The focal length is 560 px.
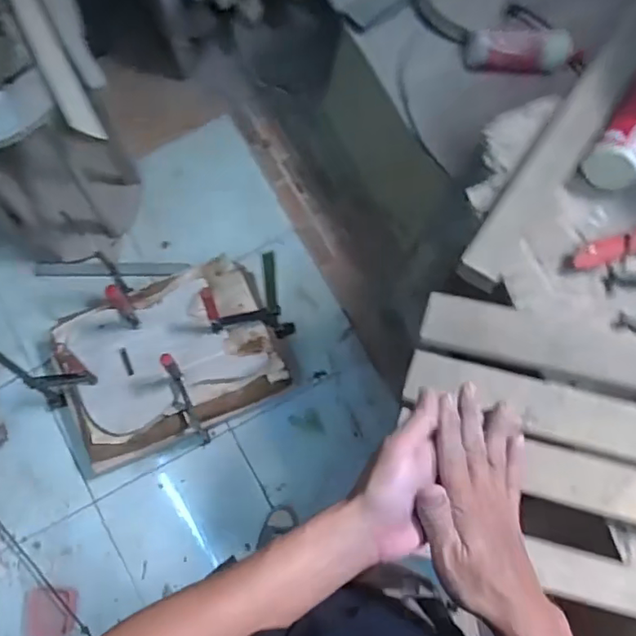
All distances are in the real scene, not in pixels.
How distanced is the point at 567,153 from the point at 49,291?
1.276 m

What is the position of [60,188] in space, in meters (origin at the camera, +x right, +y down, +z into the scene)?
(-0.640, -0.310, 1.401)

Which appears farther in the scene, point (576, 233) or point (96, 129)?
point (96, 129)

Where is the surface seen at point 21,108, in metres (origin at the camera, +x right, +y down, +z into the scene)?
(-0.564, -0.385, 1.094)

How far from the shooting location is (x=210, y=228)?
1513 mm

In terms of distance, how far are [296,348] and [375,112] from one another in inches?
22.02

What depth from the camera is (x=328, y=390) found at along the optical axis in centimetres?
139.5

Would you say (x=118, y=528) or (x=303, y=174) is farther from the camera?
(x=303, y=174)

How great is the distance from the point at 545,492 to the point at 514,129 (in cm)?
46.5

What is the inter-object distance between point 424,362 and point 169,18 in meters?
1.161

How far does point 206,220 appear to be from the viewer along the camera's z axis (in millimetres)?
1517

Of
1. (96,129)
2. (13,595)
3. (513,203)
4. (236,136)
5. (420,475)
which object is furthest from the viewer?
(236,136)

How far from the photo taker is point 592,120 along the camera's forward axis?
79.6 cm

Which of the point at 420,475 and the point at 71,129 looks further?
the point at 71,129

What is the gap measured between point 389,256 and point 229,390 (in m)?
0.518

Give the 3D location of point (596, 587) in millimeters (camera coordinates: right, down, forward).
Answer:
(318, 314, 655)

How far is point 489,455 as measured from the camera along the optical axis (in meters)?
0.476

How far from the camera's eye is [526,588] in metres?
0.422

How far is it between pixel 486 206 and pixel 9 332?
126.8 cm

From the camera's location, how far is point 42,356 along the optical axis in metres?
1.443

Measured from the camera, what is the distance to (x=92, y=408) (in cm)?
125.2

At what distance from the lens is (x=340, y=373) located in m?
1.411

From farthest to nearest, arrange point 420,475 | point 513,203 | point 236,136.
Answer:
point 236,136 → point 513,203 → point 420,475
